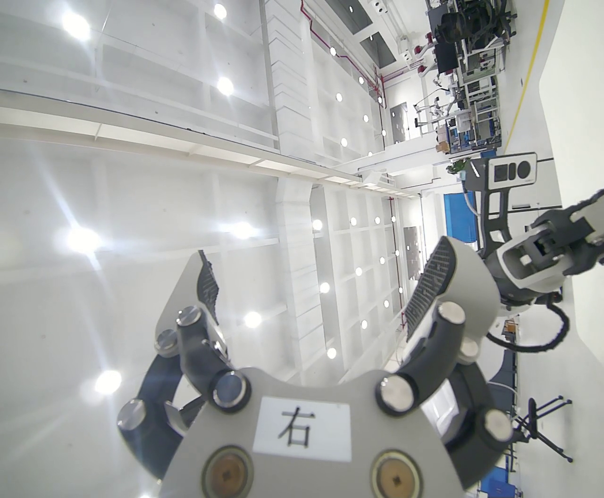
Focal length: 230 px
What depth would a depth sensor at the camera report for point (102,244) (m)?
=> About 2.24 meters.
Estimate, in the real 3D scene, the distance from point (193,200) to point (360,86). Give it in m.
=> About 6.72 meters.
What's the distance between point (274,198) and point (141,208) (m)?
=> About 2.26 meters.
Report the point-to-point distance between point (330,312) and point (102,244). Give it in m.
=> About 4.47 meters.
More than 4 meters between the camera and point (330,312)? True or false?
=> True.
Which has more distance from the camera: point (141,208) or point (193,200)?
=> Point (193,200).
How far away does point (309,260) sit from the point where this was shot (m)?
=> About 4.61 meters.
